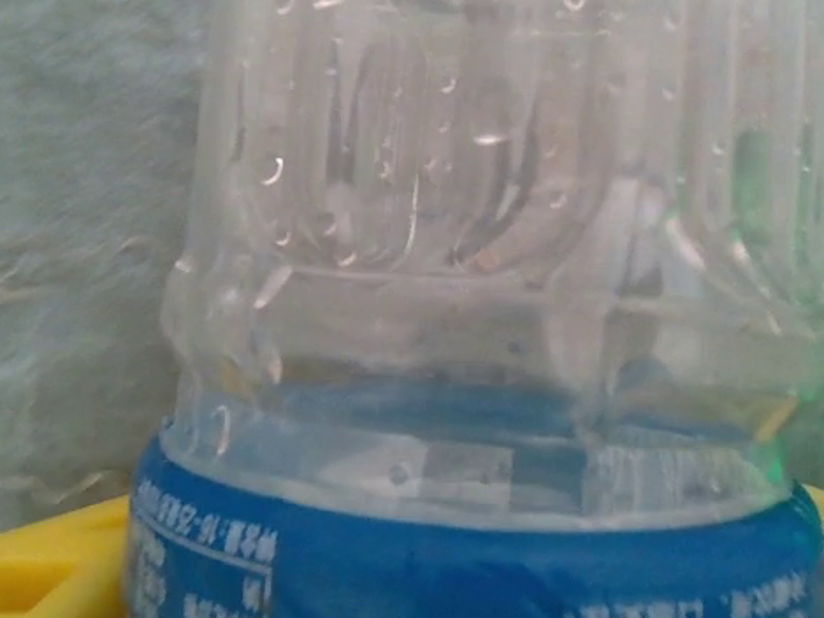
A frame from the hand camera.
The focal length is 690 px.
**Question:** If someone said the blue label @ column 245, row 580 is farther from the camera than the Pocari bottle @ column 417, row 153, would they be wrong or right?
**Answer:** wrong

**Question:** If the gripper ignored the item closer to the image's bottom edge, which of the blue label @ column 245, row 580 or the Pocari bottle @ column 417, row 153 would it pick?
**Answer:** the Pocari bottle

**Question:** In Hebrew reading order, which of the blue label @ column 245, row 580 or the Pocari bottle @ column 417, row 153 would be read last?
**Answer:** the blue label

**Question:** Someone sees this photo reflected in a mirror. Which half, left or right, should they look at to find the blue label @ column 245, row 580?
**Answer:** right

